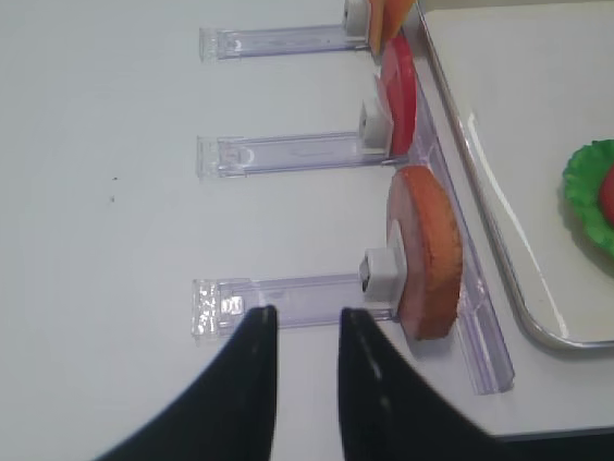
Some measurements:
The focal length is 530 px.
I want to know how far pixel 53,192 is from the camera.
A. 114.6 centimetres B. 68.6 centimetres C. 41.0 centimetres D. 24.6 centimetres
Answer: C.
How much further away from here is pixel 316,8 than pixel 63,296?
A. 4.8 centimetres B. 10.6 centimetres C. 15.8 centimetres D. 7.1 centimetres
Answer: C.
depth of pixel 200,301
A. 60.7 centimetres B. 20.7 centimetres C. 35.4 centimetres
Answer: C.
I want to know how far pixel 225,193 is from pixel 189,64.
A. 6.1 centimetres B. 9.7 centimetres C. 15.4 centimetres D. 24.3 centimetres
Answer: C.
